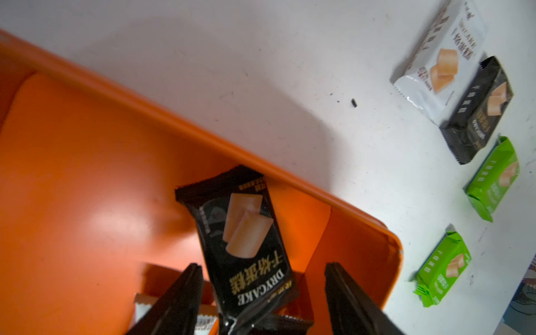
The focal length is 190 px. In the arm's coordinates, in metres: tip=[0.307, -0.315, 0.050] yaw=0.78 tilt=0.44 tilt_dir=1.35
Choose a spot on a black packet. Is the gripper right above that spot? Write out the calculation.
Black packet: at (254, 280)
Going straight down, the gripper lands at: (257, 255)
Gap right in the image ≈ -0.003 m
Gap up in the image ≈ -0.012 m
Image right, in the arm's axes = (cos(yaw), sin(yaw)) = (cos(0.78), sin(0.78)) = (0.711, 0.703)
Image up, in the arm's axes = (-sin(yaw), cos(yaw)) = (-0.703, 0.711)
Move = gap right × image right + gap up × image up = -0.003 × (0.711, 0.703) + (-0.012) × (-0.703, 0.711) = (0.006, -0.011) m
Goal = tip + move = (0.307, -0.315) + (0.006, -0.011) = (0.313, -0.326) m
Distance to move = √(0.006² + (-0.011)²) = 0.013 m
Lined up (within 0.02 m)? 0.013 < 0.02, so yes
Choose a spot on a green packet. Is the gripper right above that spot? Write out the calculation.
Green packet: at (447, 262)
Going straight down, the gripper lands at: (257, 255)
Gap right in the image ≈ 0.220 m
Gap up in the image ≈ -0.075 m
Image right, in the arm's axes = (cos(yaw), sin(yaw)) = (cos(0.78), sin(0.78)) = (0.711, 0.703)
Image up, in the arm's axes = (-sin(yaw), cos(yaw)) = (-0.703, 0.711)
Move = gap right × image right + gap up × image up = 0.220 × (0.711, 0.703) + (-0.075) × (-0.703, 0.711) = (0.209, 0.101) m
Goal = tip + move = (0.307, -0.315) + (0.209, 0.101) = (0.516, -0.214) m
Distance to move = √(0.209² + 0.101²) = 0.232 m
Lined up (within 0.02 m)? 0.232 ≥ 0.02, so no
